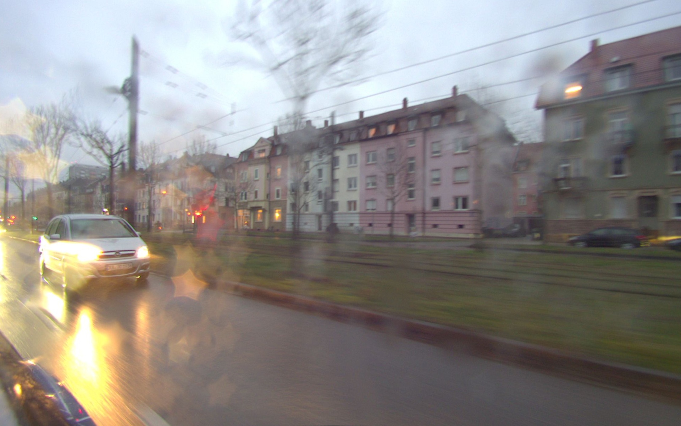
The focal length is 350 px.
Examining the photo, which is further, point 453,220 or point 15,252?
point 453,220

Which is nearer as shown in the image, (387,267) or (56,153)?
(387,267)

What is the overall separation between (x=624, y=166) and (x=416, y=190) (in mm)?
19565

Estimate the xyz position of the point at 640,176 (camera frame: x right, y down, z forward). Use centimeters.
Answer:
(2437, -271, 2824)

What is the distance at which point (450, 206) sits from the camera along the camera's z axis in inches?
1524

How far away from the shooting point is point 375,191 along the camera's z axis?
149 ft

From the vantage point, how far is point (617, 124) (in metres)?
29.5

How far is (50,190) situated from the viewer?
2515 centimetres

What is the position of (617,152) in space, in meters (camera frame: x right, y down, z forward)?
(23.37, -4.77, 29.28)

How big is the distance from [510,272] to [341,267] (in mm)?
4398

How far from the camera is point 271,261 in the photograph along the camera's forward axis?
37.7 feet

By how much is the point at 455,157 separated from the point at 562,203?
11.1 m

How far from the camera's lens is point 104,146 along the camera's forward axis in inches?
611

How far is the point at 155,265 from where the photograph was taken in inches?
422

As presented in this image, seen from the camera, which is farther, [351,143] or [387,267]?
[351,143]

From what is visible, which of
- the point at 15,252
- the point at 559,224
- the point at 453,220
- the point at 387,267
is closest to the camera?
the point at 387,267

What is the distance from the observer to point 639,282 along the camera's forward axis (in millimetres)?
7558

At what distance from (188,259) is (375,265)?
6340 millimetres

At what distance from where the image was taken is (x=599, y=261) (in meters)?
11.9

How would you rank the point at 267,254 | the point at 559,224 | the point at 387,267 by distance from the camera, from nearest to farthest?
the point at 387,267, the point at 267,254, the point at 559,224

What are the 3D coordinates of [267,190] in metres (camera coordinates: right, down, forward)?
(-11.48, -3.58, 59.73)

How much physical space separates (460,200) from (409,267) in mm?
30436

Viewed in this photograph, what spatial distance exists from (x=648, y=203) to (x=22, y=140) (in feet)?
156
